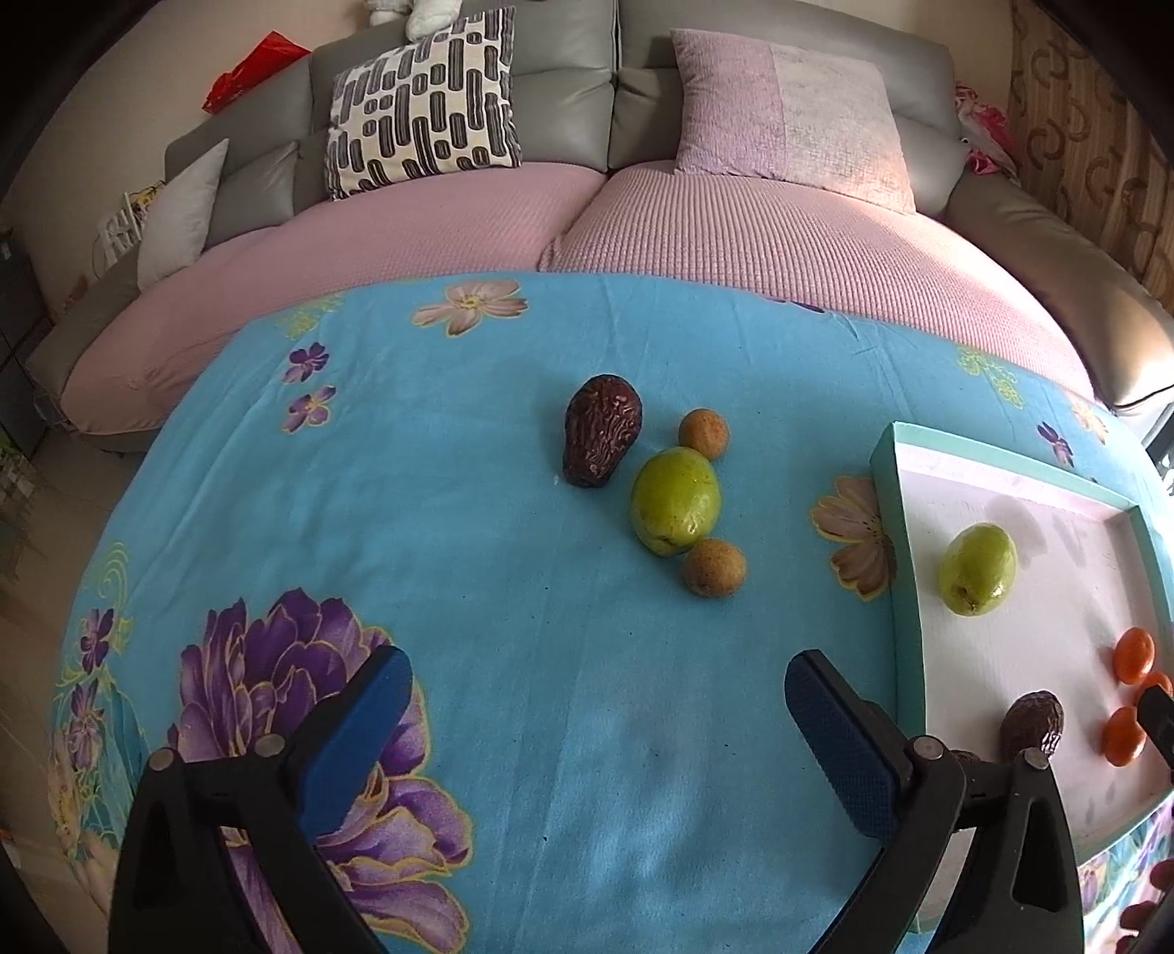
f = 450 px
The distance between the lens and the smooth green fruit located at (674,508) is 176 mm.
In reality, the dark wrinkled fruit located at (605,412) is 35 mm wide.
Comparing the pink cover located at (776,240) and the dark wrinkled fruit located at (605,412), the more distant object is the pink cover.
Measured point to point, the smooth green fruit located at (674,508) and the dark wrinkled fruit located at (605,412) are 61 mm apart.
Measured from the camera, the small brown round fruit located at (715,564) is 168 mm away.
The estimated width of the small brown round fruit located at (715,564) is 25 mm.
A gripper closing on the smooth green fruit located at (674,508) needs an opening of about 40 mm.
